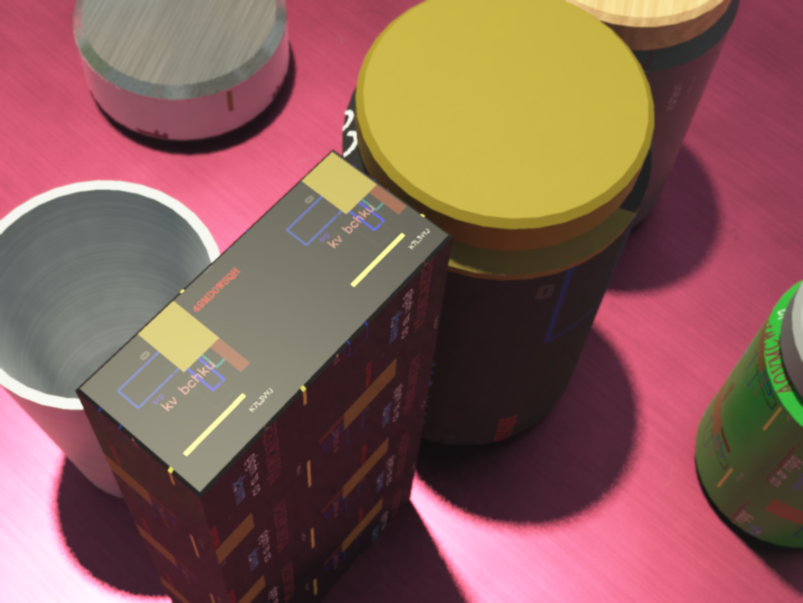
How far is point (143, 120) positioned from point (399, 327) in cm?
23.9

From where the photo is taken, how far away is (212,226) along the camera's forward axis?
48.8cm

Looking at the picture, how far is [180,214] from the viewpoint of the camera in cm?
36.6

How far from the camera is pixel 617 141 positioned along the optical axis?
13.05 inches

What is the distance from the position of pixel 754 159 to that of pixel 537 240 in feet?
0.734

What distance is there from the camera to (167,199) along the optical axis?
36.8 centimetres

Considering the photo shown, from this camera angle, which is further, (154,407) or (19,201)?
(19,201)

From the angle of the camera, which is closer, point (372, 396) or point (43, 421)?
point (372, 396)

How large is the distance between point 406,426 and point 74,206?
11.9 cm

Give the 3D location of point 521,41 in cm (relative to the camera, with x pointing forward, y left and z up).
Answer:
(34.6, -3.4, 7.3)

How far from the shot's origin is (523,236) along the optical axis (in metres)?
0.323

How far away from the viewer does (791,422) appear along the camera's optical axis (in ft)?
1.203

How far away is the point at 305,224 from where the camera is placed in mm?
279

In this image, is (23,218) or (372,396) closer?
(372,396)

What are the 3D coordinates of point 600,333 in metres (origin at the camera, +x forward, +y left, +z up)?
(0.474, -0.076, -0.012)

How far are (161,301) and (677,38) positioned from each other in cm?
18.7

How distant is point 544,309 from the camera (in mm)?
356
